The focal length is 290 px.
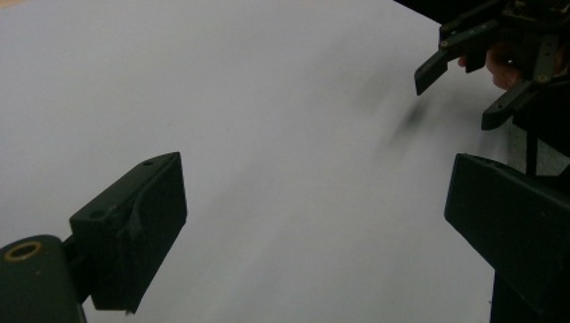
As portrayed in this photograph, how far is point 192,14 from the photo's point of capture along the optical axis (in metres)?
0.343

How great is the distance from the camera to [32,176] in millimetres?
197

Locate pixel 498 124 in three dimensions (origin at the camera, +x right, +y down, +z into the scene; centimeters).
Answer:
(16.2, -2.8, 21.8)

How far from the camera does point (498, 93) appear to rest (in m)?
0.385

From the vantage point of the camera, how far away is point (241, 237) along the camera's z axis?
0.204 m

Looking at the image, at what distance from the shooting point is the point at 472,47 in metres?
0.267

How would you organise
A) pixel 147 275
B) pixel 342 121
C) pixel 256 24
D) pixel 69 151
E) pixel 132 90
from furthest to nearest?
pixel 256 24
pixel 342 121
pixel 132 90
pixel 69 151
pixel 147 275

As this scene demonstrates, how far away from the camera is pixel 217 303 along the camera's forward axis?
177 mm

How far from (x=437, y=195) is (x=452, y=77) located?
0.672 feet

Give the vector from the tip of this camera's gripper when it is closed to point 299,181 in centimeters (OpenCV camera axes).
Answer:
(0.2, 1.0, 13.0)

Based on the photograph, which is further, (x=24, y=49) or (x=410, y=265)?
(x=24, y=49)

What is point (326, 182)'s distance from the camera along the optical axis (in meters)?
0.247

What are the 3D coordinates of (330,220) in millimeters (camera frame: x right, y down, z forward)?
(36, 46, 227)

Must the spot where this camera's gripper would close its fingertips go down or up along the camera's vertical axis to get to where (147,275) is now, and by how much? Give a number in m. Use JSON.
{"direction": "down", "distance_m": 0.022}

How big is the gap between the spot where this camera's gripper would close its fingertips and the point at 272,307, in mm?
112

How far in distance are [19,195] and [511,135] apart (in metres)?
0.467

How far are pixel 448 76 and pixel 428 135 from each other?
0.430 feet

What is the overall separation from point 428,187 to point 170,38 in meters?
0.301

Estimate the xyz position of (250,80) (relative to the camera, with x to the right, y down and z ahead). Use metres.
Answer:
(-0.034, -0.083, 0.300)

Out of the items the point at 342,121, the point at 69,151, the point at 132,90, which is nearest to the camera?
the point at 69,151

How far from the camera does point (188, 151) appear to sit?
0.235m

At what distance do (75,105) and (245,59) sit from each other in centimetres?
16.5

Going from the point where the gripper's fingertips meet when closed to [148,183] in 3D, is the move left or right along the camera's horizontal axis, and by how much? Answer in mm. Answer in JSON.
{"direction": "left", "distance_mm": 46}

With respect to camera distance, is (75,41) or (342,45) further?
(342,45)

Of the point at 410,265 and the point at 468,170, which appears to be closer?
the point at 468,170

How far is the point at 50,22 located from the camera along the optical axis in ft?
0.933

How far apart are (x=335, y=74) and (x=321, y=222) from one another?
0.614 feet
